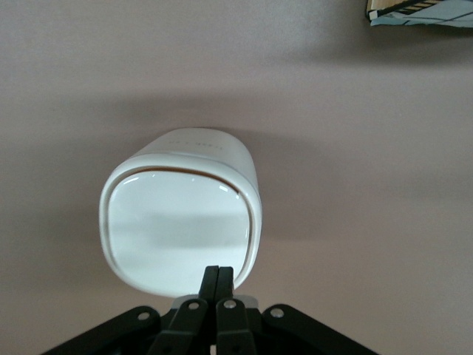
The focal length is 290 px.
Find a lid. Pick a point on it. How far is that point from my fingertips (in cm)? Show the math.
Where the fingertips would meet: at (221, 276), depth: about 15.5 cm
Lid: at (174, 223), depth: about 22.6 cm
Ahead = object depth - fingertip depth = 22.6 - 15.5 = 7.1 cm
Right of the fingertips: about -4.2 cm
Down from the fingertips: about -1.7 cm
Straight-line distance = sqrt(ahead^2 + right^2 + down^2) = sqrt(7.1^2 + (-4.2)^2 + (-1.7)^2) = 8.4 cm
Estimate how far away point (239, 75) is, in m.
0.31
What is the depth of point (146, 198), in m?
0.22
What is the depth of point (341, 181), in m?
0.36
